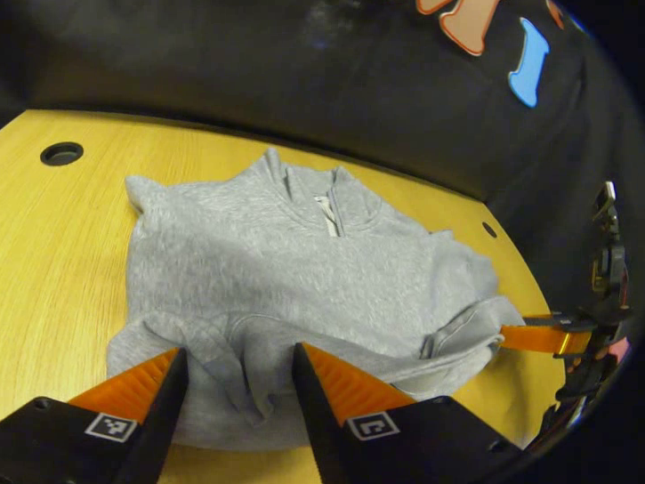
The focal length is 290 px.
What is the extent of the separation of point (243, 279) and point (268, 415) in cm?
10.2

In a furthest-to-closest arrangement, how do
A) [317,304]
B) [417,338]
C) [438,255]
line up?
[438,255], [417,338], [317,304]

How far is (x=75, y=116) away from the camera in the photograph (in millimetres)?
241

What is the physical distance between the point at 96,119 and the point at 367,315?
42.4 centimetres

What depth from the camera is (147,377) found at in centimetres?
8.7

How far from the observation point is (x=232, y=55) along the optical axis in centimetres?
26.6

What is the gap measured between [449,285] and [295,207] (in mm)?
220

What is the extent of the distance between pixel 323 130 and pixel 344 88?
0.270 ft

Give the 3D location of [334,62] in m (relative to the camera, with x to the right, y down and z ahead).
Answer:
(0.035, -0.264, 0.310)

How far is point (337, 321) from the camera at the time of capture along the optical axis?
226mm

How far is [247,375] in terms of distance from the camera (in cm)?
13.4

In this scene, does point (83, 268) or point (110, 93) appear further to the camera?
point (110, 93)

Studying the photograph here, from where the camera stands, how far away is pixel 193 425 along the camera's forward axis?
103mm

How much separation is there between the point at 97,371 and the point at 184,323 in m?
0.065

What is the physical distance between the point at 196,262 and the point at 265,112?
285mm

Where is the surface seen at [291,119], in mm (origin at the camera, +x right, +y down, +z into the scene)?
(-35, -198, 374)

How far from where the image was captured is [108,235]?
0.559ft

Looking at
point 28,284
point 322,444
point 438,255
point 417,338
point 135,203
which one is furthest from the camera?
point 438,255

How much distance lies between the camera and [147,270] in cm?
15.1

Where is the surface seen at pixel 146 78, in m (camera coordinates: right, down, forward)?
(-0.203, -0.239, 0.252)

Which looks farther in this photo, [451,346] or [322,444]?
[451,346]

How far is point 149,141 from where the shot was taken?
27.5cm

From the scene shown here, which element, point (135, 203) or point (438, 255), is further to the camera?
point (438, 255)
